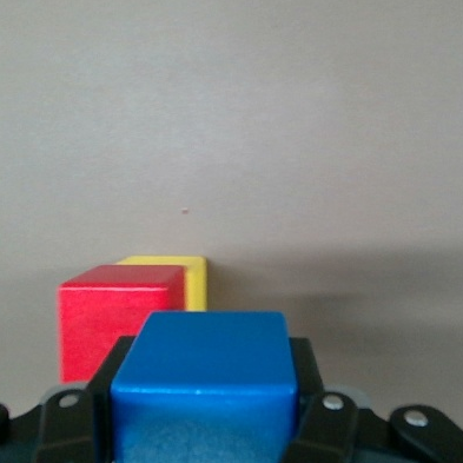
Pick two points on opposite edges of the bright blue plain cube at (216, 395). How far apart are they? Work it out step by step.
Actual size: about 4.8 cm
Edges: (111, 395), (297, 395)
Size in the image = 297 - 111 = 186 px
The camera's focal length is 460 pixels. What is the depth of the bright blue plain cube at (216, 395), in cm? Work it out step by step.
Distance = focal length * actual size / size in the image = 460 * 4.8 / 186 = 11.9 cm
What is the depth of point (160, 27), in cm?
29.4
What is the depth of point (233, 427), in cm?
11.7
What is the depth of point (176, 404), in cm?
11.6
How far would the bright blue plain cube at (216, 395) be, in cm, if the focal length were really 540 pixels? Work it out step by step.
Distance = focal length * actual size / size in the image = 540 * 4.8 / 186 = 13.9 cm
